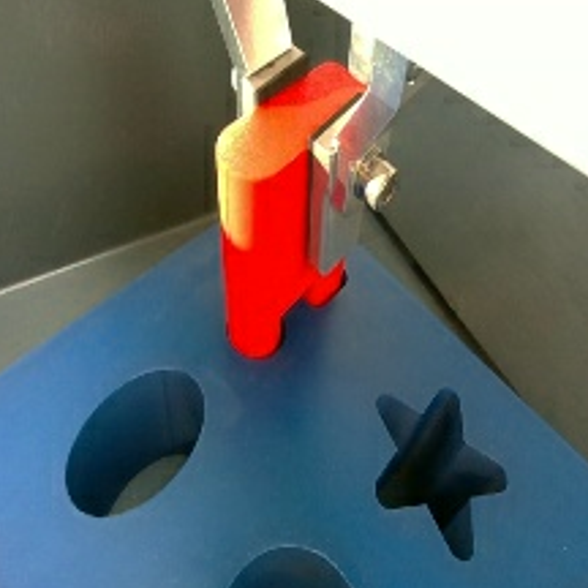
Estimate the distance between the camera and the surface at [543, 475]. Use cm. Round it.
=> 15
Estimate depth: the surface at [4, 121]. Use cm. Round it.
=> 18
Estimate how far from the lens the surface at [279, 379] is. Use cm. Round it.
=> 15
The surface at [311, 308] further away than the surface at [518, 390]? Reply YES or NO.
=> NO
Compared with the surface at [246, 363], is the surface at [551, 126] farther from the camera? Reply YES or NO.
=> NO
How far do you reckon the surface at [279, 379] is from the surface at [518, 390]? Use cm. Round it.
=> 13
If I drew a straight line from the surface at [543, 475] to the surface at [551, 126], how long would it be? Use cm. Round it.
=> 12
